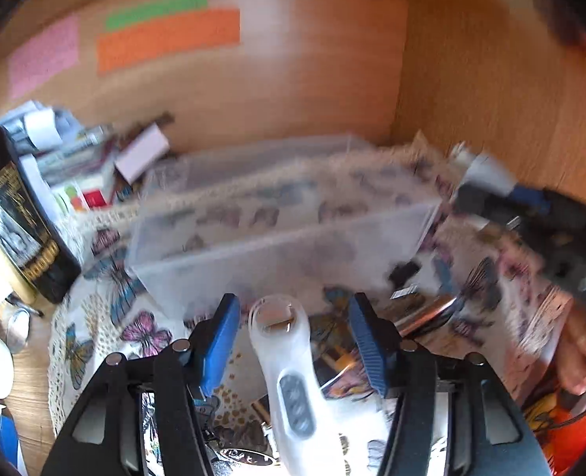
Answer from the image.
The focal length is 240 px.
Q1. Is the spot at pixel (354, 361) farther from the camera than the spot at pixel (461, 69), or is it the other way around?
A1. the spot at pixel (461, 69)

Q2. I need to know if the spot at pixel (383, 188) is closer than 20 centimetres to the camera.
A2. no

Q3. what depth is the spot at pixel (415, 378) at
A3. around 5.6 centimetres

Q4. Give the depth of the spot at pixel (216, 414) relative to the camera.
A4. around 12.8 centimetres

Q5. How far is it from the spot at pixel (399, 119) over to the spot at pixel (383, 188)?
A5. around 20.9 centimetres

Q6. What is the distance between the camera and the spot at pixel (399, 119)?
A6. around 42.5 centimetres

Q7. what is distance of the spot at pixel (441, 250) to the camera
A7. around 24.9 centimetres

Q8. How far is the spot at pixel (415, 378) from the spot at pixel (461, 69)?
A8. around 43.7 centimetres

